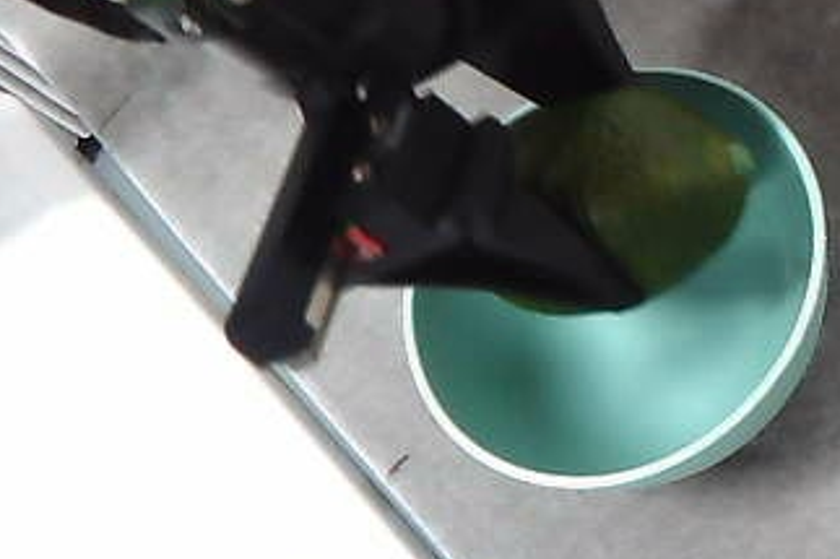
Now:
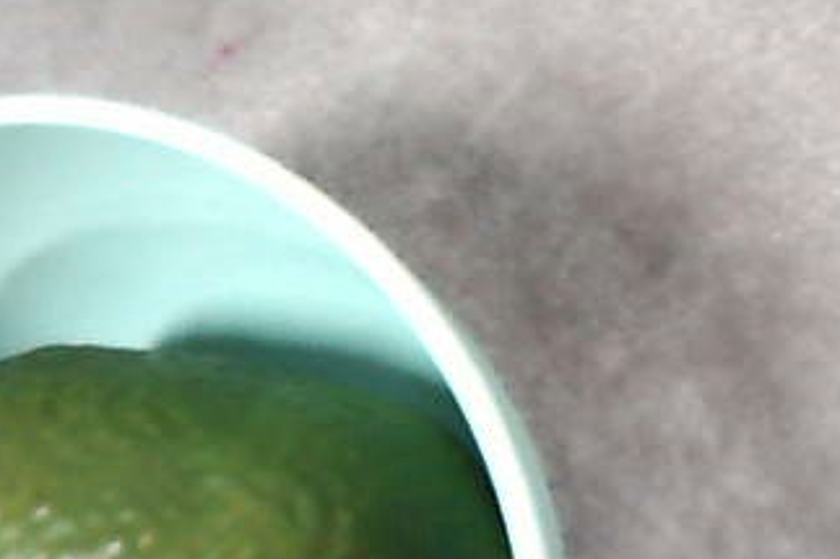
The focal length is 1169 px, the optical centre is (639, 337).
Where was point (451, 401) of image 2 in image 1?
[761, 223]
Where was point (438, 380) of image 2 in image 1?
[755, 214]
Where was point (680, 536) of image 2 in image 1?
out of view
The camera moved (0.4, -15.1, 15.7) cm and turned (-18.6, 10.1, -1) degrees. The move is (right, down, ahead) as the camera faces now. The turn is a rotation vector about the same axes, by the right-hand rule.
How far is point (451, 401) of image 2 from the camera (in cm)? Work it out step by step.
In image 1: (761, 223)
Lens distortion: small
Without the rotation = (761, 223) rotated by (18.6, -10.1, 1) degrees = (560, -187)
Parallax in y = -187 - 401 = -588 px
Pixels from centre = -187 - 337 = -524 px
Depth = (focal length × move down - pixels from centre × move ahead) / parallax = (1169 × (-15.1) - (-524) × 15.7) / (-588) = (-17651.9 - (-8226.8)) / (-588) = -9425.1 / (-588) = 16.0 cm
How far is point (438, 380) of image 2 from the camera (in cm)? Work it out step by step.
In image 1: (755, 214)
Lens distortion: small
Without the rotation = (755, 214) rotated by (18.6, -10.1, 1) degrees = (554, -198)
Parallax in y = -198 - 380 = -578 px
Pixels from centre = -198 - 337 = -535 px
Depth = (focal length × move down - pixels from centre × move ahead) / parallax = (1169 × (-15.1) - (-535) × 15.7) / (-578) = (-17651.9 - (-8399.5)) / (-578) = -9252.4 / (-578) = 16.0 cm
